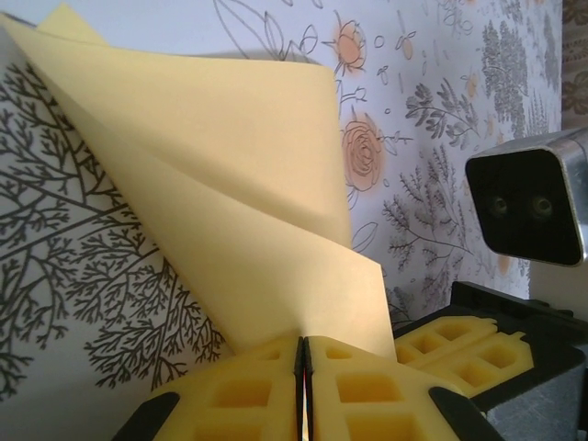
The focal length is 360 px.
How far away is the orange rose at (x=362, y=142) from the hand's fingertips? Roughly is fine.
About 3 inches.
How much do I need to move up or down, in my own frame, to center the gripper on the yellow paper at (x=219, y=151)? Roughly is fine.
Up by 2 inches.
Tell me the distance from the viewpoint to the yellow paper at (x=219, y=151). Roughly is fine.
About 3 inches.
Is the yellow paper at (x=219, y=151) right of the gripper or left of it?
Left.
